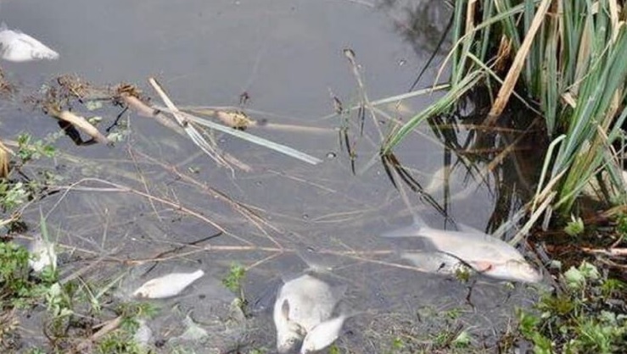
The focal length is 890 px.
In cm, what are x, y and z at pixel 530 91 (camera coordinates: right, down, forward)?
(97, -38, 400)

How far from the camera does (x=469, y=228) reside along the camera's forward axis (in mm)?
3482

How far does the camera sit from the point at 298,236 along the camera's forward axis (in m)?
3.45

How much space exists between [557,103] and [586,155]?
467 millimetres

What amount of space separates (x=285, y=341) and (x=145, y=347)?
1.51 feet

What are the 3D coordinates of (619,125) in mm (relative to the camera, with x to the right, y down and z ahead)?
(1126, -189, 3283)

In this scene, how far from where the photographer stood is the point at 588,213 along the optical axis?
3.52m

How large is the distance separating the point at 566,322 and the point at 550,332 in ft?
0.22

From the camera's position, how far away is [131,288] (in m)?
3.18

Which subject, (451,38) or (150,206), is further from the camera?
(451,38)

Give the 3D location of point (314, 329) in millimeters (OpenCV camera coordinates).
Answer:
(3, 517, 3016)

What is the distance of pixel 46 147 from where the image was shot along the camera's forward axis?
3.60 metres

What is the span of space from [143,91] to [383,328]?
167 cm

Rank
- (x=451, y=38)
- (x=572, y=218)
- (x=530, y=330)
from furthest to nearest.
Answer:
(x=451, y=38), (x=572, y=218), (x=530, y=330)

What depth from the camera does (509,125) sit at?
158 inches

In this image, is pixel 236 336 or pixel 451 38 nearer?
pixel 236 336

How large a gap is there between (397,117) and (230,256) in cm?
111

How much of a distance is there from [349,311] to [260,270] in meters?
0.38

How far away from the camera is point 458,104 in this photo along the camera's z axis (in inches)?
162

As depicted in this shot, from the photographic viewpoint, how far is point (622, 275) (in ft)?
10.6

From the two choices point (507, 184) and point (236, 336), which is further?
point (507, 184)

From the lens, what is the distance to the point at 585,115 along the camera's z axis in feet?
10.8

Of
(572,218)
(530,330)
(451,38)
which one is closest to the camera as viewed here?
(530,330)
